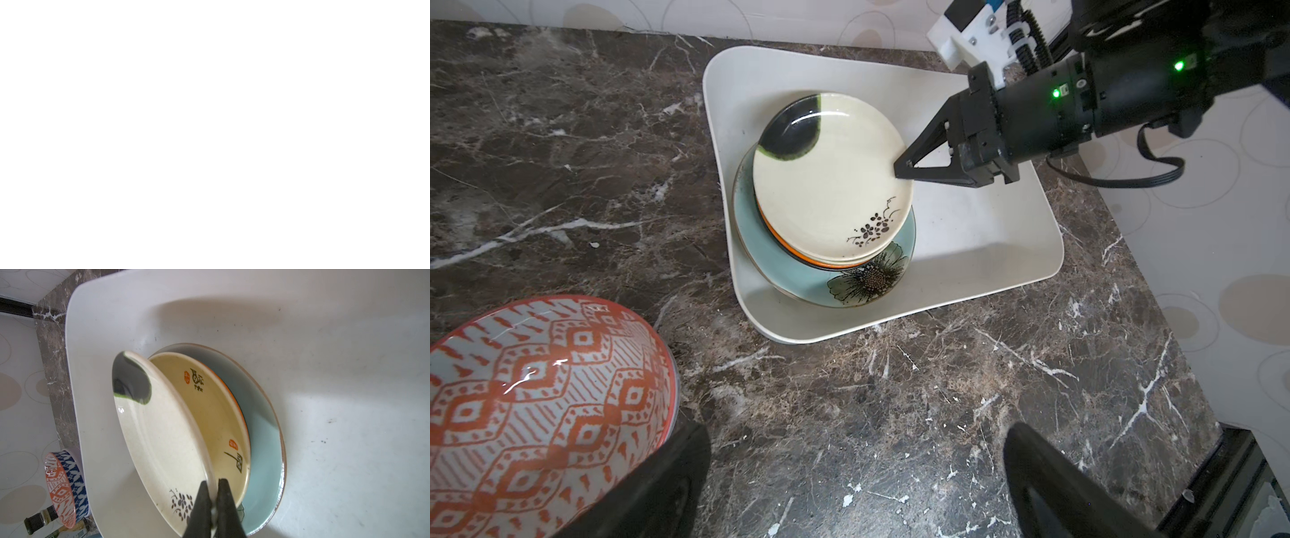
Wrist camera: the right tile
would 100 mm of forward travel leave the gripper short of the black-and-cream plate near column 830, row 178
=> Yes
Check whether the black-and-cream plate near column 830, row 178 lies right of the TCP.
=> No
